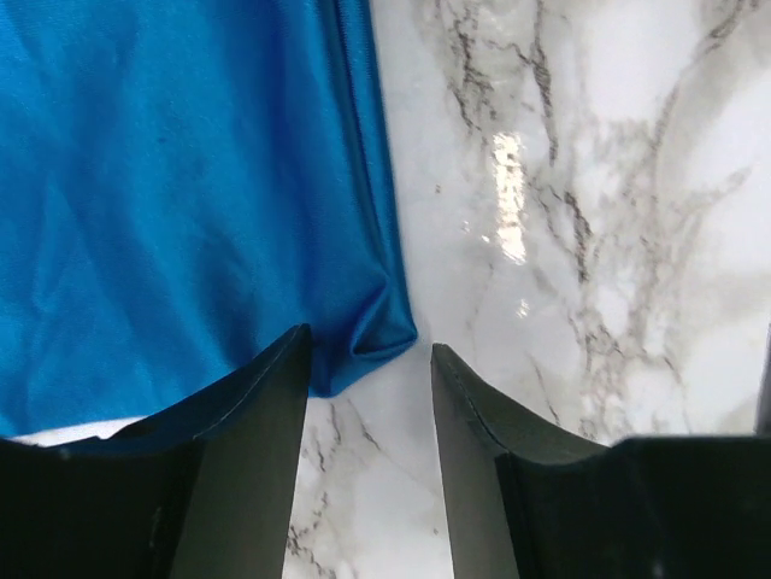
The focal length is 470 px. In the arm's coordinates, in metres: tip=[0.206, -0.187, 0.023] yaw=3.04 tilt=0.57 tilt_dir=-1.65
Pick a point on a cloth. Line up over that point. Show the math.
Cloth: pixel (196, 186)
Spot straight below the gripper: (369, 345)
Offset right in the picture ≈ -0.051 m
Offset up in the picture ≈ 0.052 m
Picture right, in the arm's axes = (cos(yaw), sin(yaw)) = (cos(3.04), sin(3.04)) = (-0.995, 0.101)
Picture up, in the arm's axes = (-sin(yaw), cos(yaw)) = (-0.101, -0.995)
Move = offset right × picture right + offset up × picture up = -0.051 × (-0.995, 0.101) + 0.052 × (-0.101, -0.995) = (0.045, -0.057) m
New position = tip + move = (0.206, -0.187) + (0.045, -0.057) = (0.251, -0.244) m
Length of the move = √(0.045² + (-0.057)²) = 0.073 m
Lined up to begin with (within 0.02 m)? 0.073 ≥ 0.02, so no
